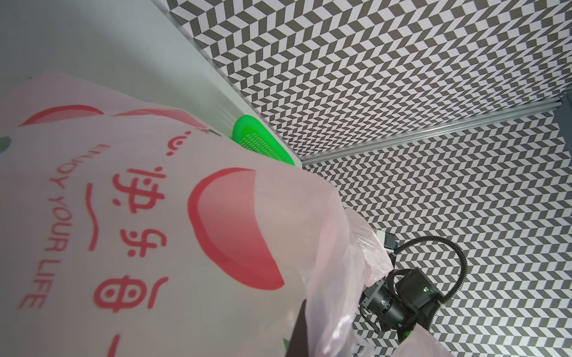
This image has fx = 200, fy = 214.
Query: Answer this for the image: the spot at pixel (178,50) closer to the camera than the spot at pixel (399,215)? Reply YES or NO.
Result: YES
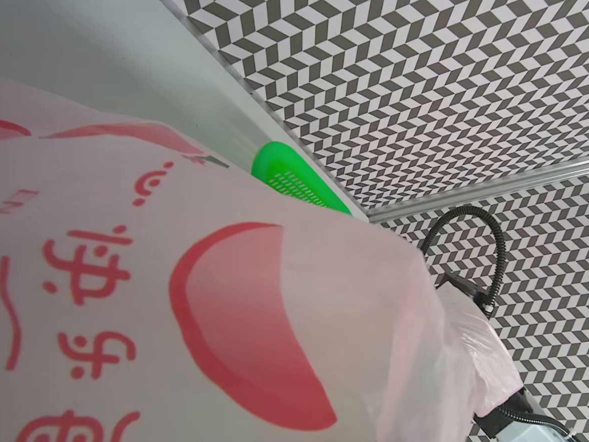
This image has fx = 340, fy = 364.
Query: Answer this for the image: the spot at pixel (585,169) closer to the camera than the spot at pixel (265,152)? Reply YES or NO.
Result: NO
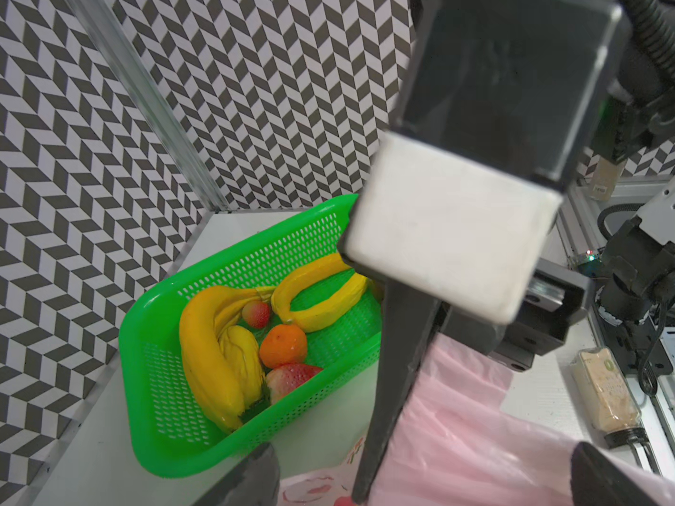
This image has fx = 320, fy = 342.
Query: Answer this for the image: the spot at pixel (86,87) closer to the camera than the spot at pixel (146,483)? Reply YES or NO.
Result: NO
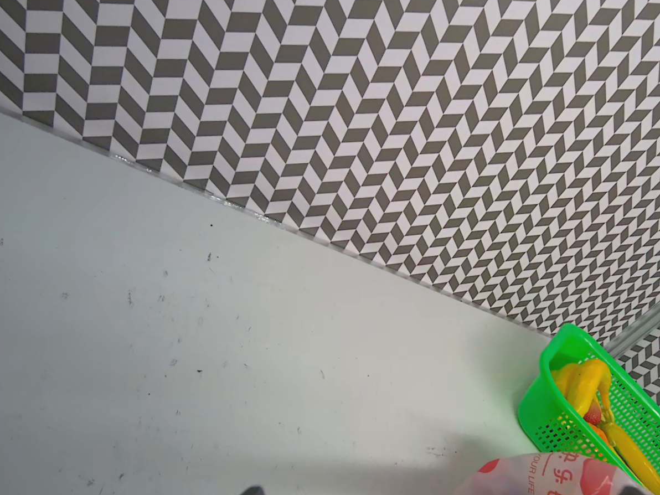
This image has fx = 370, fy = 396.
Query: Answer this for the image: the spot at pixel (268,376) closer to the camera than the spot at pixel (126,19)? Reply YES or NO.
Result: YES
